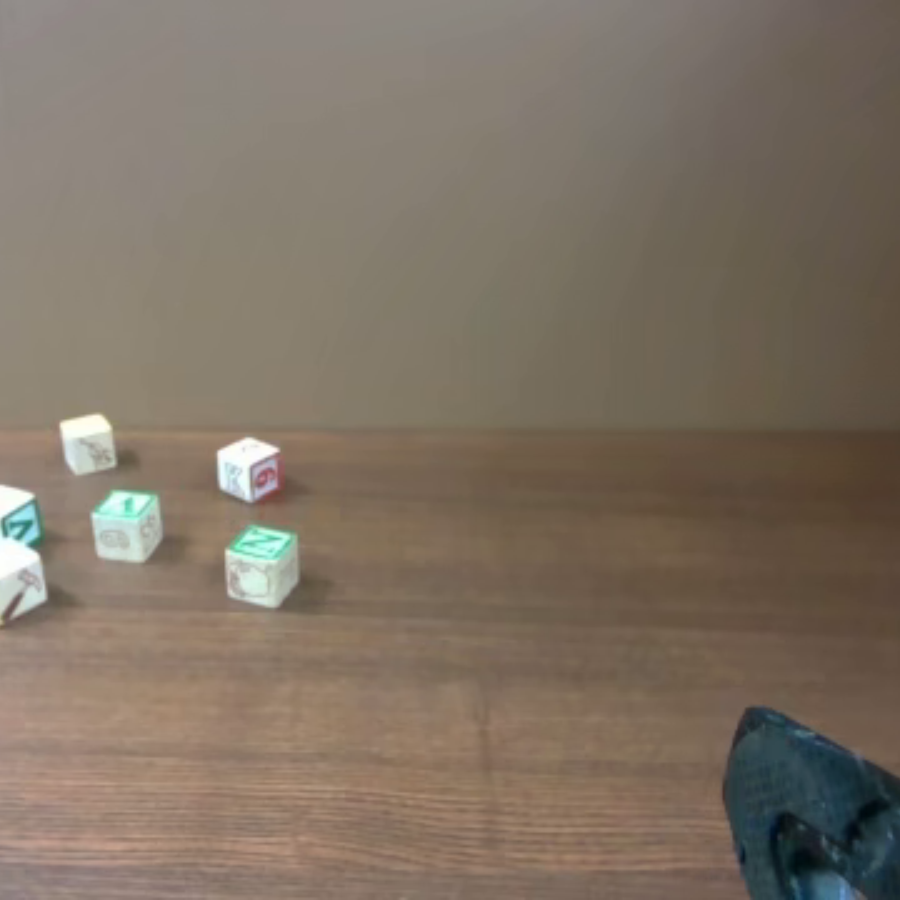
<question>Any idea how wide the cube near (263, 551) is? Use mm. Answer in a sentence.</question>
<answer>It measures about 38 mm.</answer>
